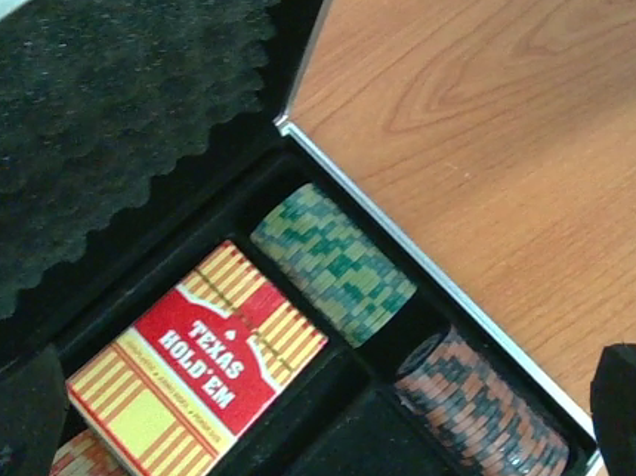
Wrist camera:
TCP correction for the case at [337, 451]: Right 0.2 in, down 6.0 in
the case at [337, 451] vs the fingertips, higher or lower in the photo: Lower
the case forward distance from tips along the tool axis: 4.4 in
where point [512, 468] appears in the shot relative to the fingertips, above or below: Below
